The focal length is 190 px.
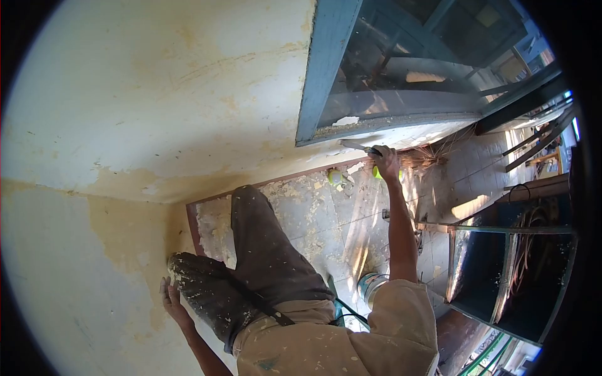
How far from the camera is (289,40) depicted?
0.148 meters

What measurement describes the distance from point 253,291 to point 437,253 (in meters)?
1.195

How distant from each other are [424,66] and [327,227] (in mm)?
1483

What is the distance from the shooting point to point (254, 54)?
15.6cm

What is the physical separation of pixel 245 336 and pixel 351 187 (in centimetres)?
85.0

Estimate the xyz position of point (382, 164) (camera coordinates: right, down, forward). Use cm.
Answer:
(26.2, -7.3, 49.9)

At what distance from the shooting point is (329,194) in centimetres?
97.9

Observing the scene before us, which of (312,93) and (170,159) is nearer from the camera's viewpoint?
(312,93)

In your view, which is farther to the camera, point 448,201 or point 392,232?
point 448,201

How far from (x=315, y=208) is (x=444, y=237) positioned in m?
0.930

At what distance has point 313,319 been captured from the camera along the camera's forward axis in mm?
368

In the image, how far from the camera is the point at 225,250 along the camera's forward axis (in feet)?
3.007

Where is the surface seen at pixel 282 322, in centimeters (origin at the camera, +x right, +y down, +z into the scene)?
(-1.7, 29.0, 34.8)

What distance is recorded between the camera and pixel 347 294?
0.910 m

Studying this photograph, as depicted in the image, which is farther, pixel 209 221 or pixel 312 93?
pixel 209 221

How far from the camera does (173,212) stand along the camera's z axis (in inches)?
27.54

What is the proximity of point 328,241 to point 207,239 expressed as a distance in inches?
24.03

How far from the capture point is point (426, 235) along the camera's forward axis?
3.107ft

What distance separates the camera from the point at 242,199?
551 mm

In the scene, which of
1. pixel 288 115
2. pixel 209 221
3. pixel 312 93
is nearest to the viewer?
pixel 312 93

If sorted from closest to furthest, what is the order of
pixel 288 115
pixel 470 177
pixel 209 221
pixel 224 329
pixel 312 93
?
pixel 312 93 → pixel 288 115 → pixel 224 329 → pixel 209 221 → pixel 470 177

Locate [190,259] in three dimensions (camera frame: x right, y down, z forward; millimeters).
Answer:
(-333, 230, 551)

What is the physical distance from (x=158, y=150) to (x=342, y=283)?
100.6cm
